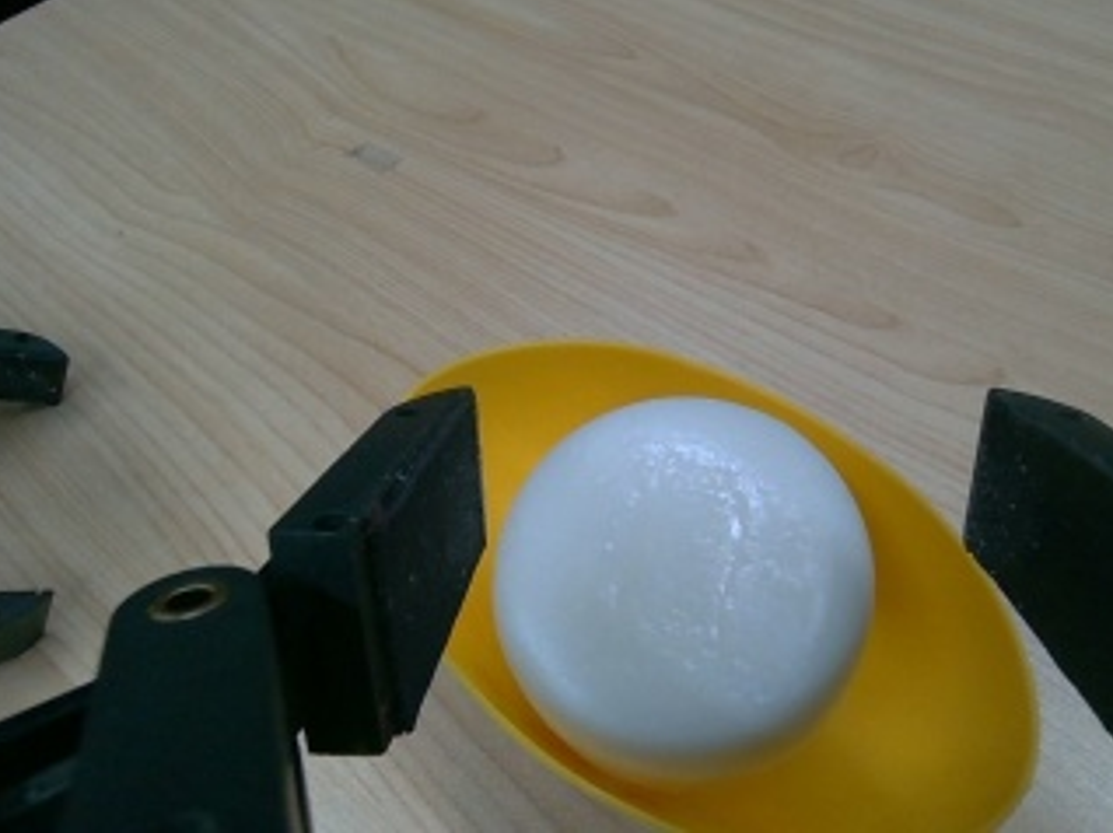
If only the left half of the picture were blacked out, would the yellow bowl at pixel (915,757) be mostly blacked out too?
no

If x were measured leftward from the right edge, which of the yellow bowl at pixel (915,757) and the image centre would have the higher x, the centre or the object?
the centre

